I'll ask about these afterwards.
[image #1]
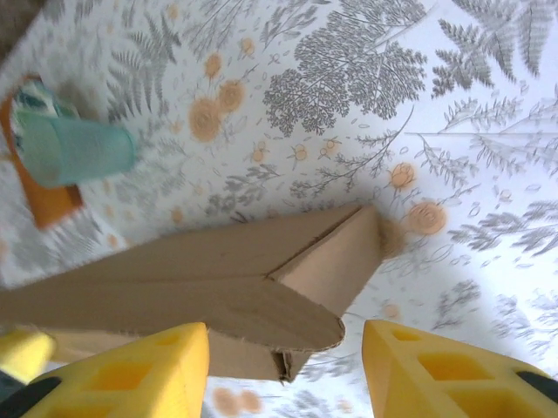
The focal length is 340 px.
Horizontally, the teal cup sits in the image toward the left.
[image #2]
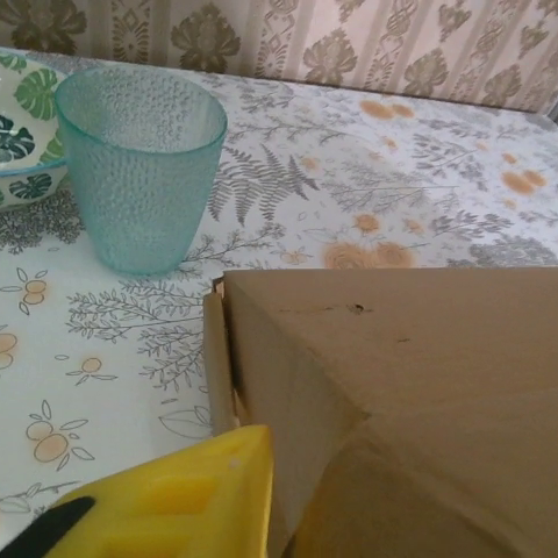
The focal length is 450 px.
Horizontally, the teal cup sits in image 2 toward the left.
